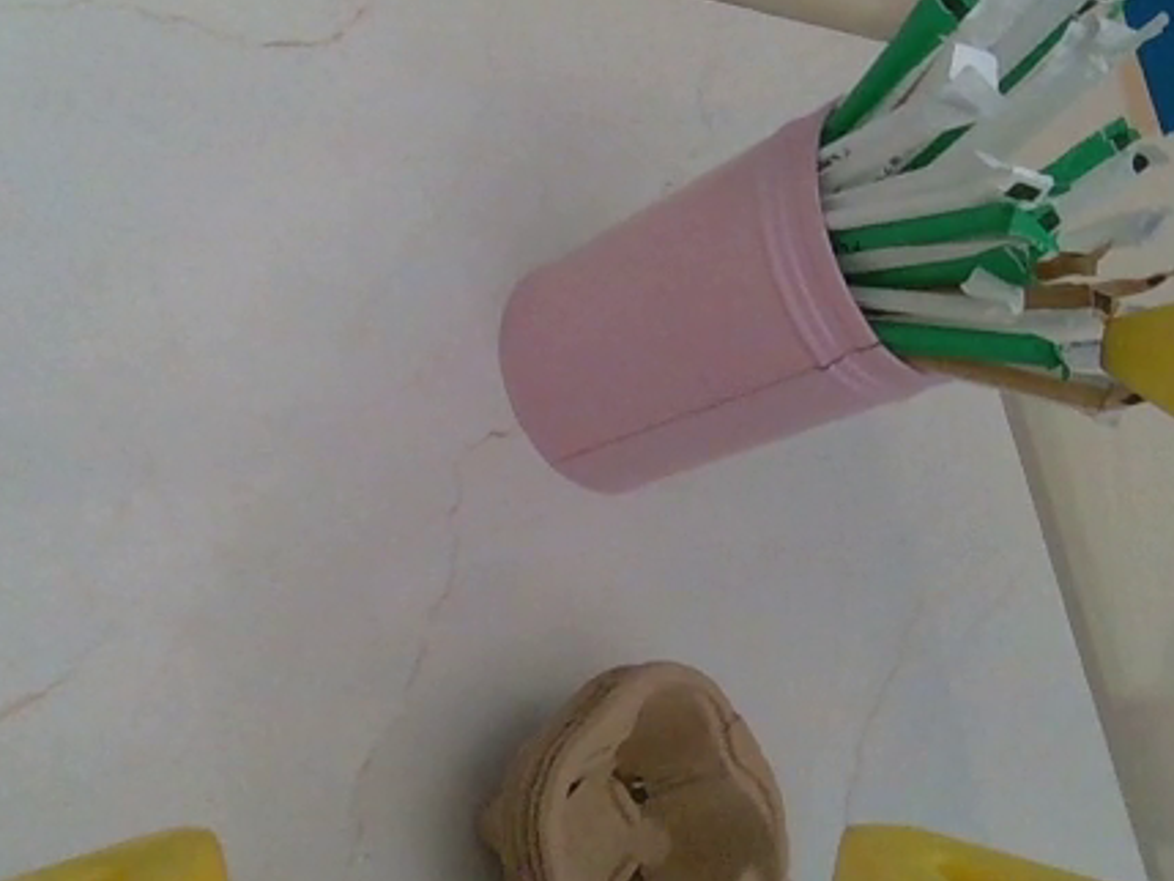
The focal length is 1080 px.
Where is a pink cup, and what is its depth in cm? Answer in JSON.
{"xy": [696, 337], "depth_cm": 37.0}
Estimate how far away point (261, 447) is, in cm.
36.4
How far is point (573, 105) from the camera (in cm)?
51.0
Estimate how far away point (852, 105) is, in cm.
32.5
